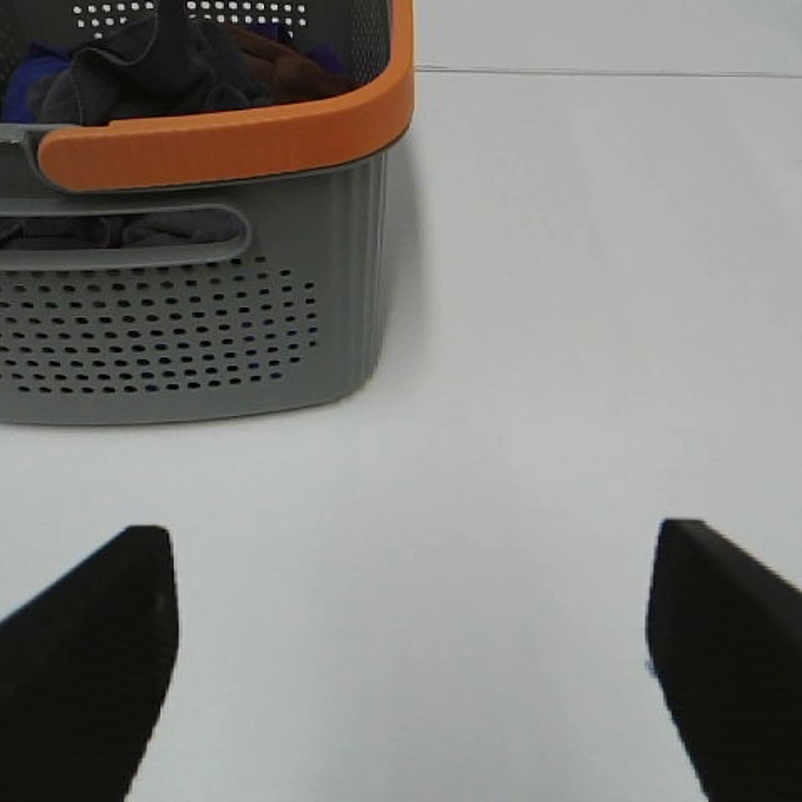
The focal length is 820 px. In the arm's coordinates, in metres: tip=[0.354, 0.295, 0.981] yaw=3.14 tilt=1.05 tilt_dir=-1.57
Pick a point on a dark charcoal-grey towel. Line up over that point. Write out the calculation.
Dark charcoal-grey towel: pixel (172, 57)
Spot straight below the gripper: below the picture
Gap right in the picture ≈ -0.129 m
Gap up in the picture ≈ 0.375 m
Picture right, in the arm's axes = (cos(yaw), sin(yaw)) = (cos(3.14), sin(3.14)) = (-1.000, 0.002)
Picture up, in the arm's axes = (-sin(yaw), cos(yaw)) = (-0.002, -1.000)
Move = gap right × picture right + gap up × picture up = -0.129 × (-1.000, 0.002) + 0.375 × (-0.002, -1.000) = (0.128, -0.375) m
Target = tip + move = (0.354, 0.295) + (0.128, -0.375) = (0.482, -0.080) m
Length of the move = √(0.128² + (-0.375)²) = 0.396 m
Lined up before the move (within 0.02 m)? 0.396 ≥ 0.02, so no
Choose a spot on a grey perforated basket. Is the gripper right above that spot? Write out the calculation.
Grey perforated basket: pixel (132, 326)
Spot straight below the gripper: below the picture
Gap right in the picture ≈ -0.123 m
Gap up in the picture ≈ 0.202 m
Picture right, in the arm's axes = (cos(yaw), sin(yaw)) = (cos(3.14), sin(3.14)) = (-1.000, 0.002)
Picture up, in the arm's axes = (-sin(yaw), cos(yaw)) = (-0.002, -1.000)
Move = gap right × picture right + gap up × picture up = -0.123 × (-1.000, 0.002) + 0.202 × (-0.002, -1.000) = (0.123, -0.202) m
Target = tip + move = (0.354, 0.295) + (0.123, -0.202) = (0.477, 0.093) m
Length of the move = √(0.123² + (-0.202)²) = 0.237 m
Lined up (within 0.02 m)? 0.237 ≥ 0.02, so no
